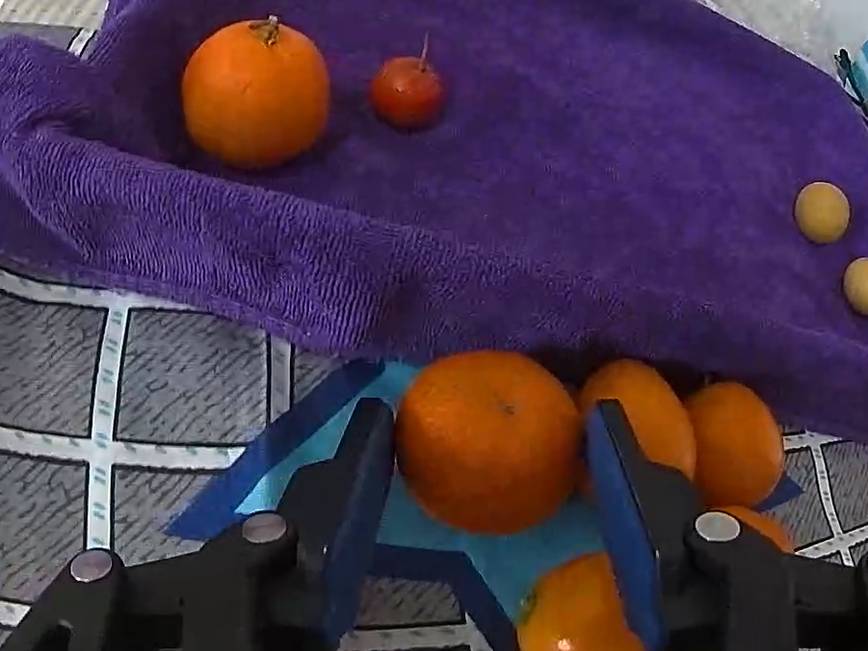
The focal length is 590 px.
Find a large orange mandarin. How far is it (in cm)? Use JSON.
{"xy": [489, 431], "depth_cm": 11.1}
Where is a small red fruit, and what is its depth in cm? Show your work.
Location: (404, 92)
Opposite edges: (371, 104), (439, 78)
Span in the image = √((439 − 371)² + (104 − 78)²) = 73 px
Real span ≈ 2.3 cm
Distance from the camera = focal length × real span / span in the image = 590 × 2.3 / 73 = 18.6 cm
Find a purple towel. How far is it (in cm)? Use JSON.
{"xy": [618, 158], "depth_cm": 22.1}
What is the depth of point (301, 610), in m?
0.07
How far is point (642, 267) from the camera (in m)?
0.19
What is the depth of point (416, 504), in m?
0.12
